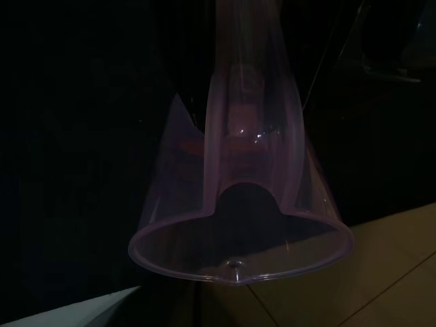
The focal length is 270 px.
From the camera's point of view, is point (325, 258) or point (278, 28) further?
point (325, 258)

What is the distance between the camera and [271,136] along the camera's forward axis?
75 millimetres

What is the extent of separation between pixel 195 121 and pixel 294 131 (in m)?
0.026

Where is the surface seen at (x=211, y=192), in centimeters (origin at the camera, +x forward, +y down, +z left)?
(7.5, 0.7, 0.2)

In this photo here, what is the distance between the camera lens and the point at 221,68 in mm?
71

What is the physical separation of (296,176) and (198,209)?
2.9cm

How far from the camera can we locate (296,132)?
71mm

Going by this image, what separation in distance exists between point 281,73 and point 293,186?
0.101 feet

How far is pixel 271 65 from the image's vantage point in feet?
0.244

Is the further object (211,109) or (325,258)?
(325,258)

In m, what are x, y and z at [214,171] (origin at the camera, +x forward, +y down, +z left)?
(0.073, 0.001, 0.001)

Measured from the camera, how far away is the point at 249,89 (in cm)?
7.6

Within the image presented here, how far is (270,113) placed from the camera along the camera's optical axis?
7.5 centimetres

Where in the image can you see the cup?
[238,205]

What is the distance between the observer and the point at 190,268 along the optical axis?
0.131 meters

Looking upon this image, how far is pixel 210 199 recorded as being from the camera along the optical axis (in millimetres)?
76
